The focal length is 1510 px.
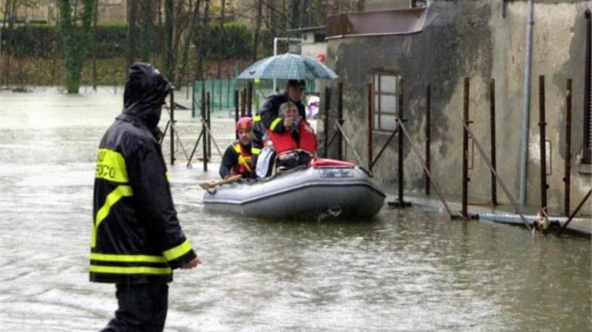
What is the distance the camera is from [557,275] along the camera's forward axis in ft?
47.1

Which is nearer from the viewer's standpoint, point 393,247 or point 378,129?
point 393,247

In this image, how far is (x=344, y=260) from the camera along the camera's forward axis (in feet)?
50.4

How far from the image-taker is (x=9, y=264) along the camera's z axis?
48.1ft

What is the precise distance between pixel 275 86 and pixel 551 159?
23297 millimetres

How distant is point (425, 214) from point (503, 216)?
58.3 inches

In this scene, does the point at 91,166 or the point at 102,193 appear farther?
the point at 91,166

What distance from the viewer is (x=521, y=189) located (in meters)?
20.8

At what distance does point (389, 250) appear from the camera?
53.7ft

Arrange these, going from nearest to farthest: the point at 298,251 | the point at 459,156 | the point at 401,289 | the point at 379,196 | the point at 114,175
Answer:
the point at 114,175
the point at 401,289
the point at 298,251
the point at 379,196
the point at 459,156

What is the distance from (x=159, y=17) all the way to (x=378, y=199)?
201ft

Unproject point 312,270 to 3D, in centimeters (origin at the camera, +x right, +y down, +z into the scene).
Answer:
(16, 101, 1457)

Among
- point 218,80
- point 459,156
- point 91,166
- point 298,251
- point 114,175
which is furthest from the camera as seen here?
point 218,80

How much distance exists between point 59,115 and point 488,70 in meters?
30.8

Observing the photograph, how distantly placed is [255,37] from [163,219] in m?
68.8

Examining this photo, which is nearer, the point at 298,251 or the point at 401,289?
the point at 401,289

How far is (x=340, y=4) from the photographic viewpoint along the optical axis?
218 ft

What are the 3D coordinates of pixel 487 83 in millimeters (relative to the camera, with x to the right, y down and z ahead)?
(2813, -1218, 22156)

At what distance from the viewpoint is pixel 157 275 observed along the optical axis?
798cm

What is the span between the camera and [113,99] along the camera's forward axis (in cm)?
6625

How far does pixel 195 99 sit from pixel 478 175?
113 ft

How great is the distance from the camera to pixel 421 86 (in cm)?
2348

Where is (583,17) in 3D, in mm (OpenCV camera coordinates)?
(3757, -1943, 19688)
